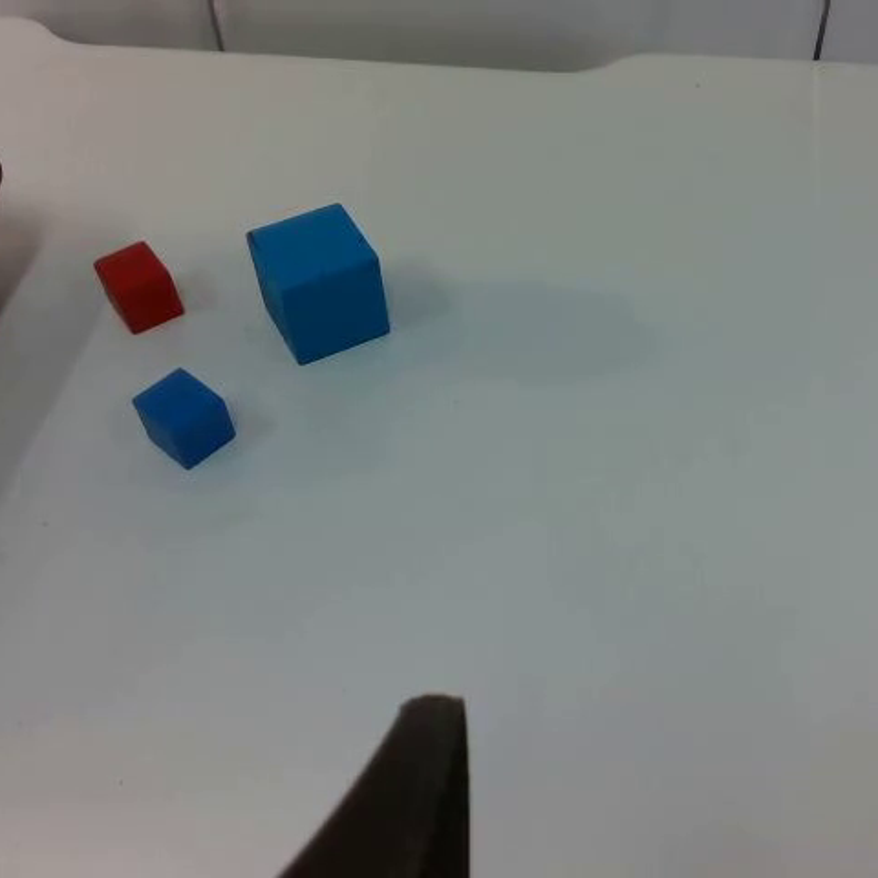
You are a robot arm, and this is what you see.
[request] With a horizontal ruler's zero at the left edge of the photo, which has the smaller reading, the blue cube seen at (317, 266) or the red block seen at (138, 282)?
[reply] the red block
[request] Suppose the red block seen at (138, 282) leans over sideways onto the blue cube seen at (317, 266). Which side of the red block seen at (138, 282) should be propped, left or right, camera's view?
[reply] right
